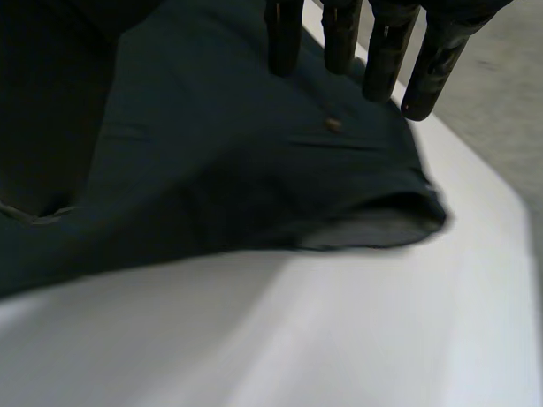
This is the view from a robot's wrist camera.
Query: Which is farther out, point 483,157 or point 539,276?
Result: Point 483,157
Query: Which is farther out, point 359,326 or point 509,254?
Result: Point 509,254
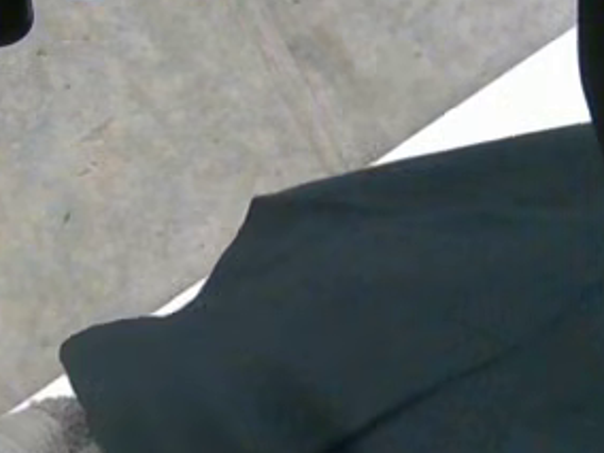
Query: Which is farther out, point 96,239 or point 483,90?
Result: Point 483,90
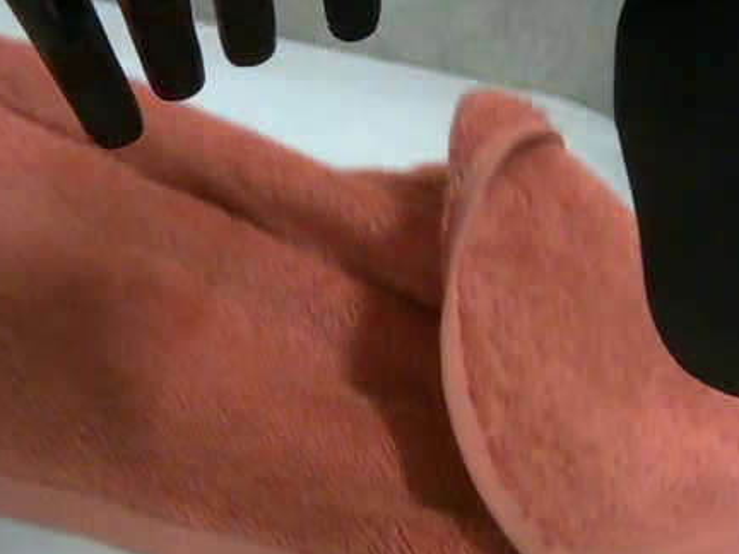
Query: Which is farther out, point 421,159 or point 587,82?
Result: Point 587,82
